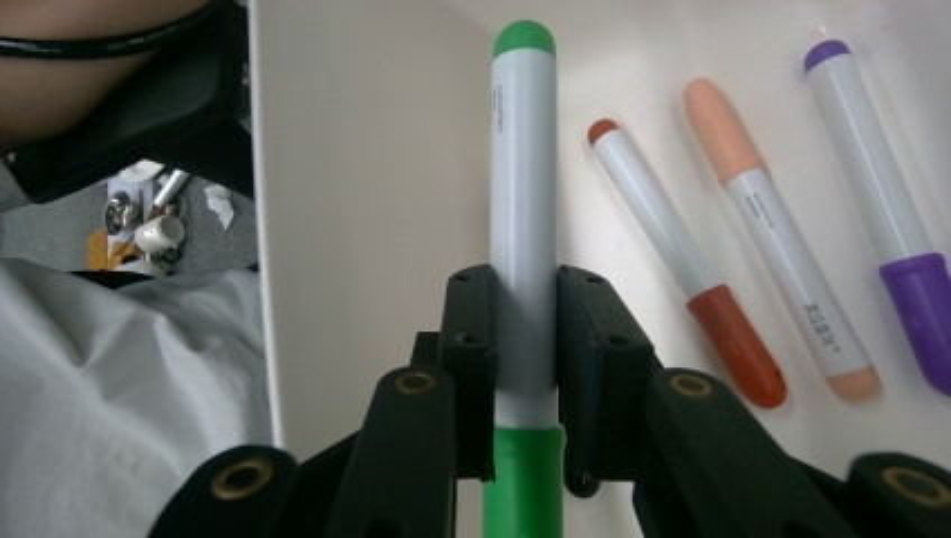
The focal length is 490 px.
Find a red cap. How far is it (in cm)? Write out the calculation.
Location: (739, 348)
Endpoints: (705, 294), (774, 404)
Apparent size = sqrt((774 - 705)**2 + (404 - 294)**2) = 130 px
True size ~ 4.6 cm
Distance from the camera = focal length * true size / apparent size = 490 * 4.6 / 130 = 17.3 cm
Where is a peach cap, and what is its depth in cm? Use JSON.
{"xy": [723, 131], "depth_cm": 19.3}
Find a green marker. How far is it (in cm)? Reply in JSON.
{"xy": [521, 225], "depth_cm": 9.0}
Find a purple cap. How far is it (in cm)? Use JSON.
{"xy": [918, 314], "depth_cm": 16.1}
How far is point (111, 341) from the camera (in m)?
0.336
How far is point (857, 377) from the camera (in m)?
0.165
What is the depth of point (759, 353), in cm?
17.6
